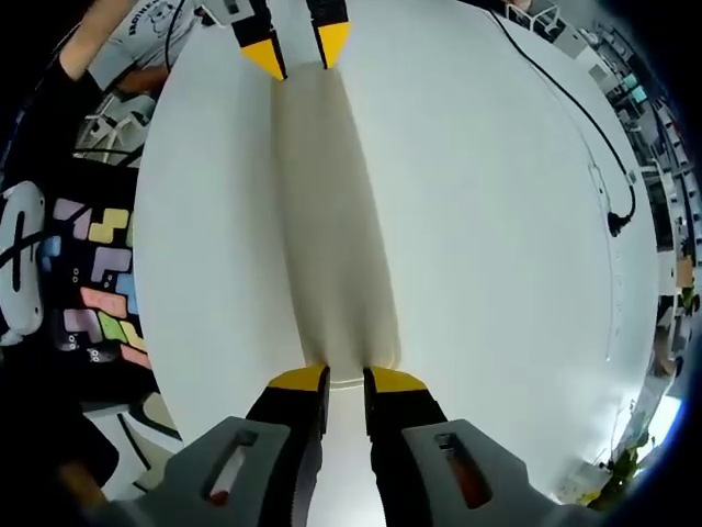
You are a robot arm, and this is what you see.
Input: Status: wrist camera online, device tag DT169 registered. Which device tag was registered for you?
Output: The registered device tag is DT169.
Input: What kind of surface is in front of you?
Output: A smooth white tabletop.
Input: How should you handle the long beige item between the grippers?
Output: Grip it gently and keep it level.
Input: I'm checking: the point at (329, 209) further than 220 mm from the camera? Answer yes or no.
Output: No
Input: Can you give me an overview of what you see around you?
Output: Two grippers with yellow tips face each other across a white table, with a long beige strip lying between them. A black cable runs along the right side of the table, and a person is partly visible at the left. Beyond the table there is a cluttered indoor space with a bright light at the lower right.
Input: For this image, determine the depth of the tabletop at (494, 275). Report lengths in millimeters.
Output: Depth: 154 mm.
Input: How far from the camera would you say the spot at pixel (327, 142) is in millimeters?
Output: 130 mm, roughly.
